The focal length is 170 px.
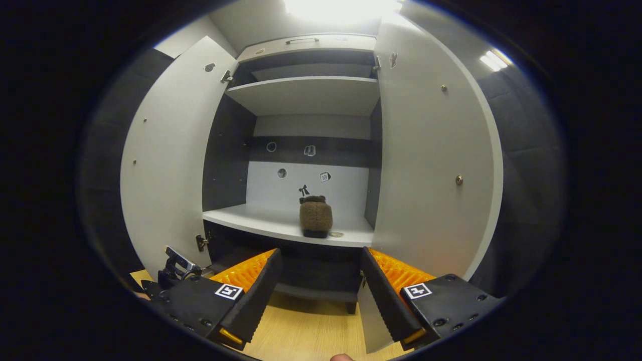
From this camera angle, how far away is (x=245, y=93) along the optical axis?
0.398 meters

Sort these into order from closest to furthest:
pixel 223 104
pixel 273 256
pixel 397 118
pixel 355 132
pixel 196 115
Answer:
1. pixel 273 256
2. pixel 397 118
3. pixel 196 115
4. pixel 223 104
5. pixel 355 132

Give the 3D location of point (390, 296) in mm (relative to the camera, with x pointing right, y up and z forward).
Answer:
(40, -73, 64)

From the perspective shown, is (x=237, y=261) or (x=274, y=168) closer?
(x=237, y=261)

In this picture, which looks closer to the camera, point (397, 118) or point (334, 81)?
point (397, 118)

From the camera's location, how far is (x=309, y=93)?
1.393 feet

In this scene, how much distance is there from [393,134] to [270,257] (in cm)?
28.0

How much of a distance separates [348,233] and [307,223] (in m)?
0.115

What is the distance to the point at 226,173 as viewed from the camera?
1.576 feet

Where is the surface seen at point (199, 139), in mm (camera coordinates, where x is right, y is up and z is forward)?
(-332, 138, 324)

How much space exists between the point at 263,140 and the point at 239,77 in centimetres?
32.4

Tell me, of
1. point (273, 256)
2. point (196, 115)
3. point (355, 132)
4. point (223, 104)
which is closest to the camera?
point (273, 256)

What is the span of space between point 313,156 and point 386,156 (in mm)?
351

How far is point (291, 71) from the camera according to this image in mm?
464

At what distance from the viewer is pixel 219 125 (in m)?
0.398

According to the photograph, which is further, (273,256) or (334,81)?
(334,81)

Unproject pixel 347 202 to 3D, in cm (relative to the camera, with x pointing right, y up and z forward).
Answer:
(9.8, -7.8, 58.8)

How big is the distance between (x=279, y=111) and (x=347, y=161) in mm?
361

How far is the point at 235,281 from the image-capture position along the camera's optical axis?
0.077m

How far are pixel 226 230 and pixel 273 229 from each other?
10.02 inches

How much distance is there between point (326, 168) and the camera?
594mm

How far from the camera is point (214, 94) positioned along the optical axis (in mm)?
323

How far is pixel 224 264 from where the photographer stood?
1.248 feet
